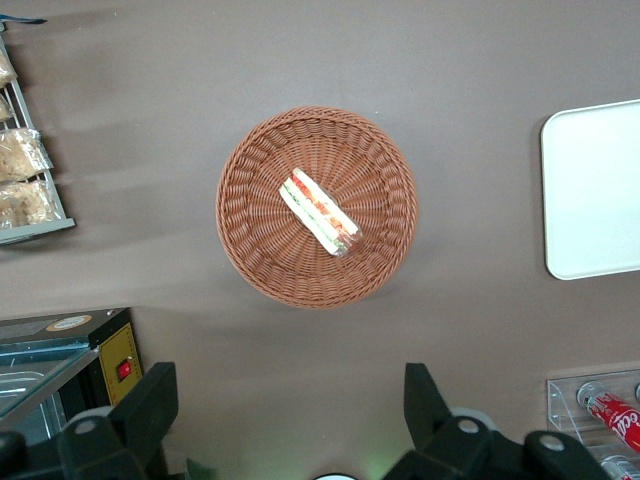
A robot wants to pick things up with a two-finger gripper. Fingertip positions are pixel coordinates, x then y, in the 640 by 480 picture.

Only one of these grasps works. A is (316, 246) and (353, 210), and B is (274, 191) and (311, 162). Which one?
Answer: A

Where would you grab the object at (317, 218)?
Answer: [[300, 229], [335, 191]]

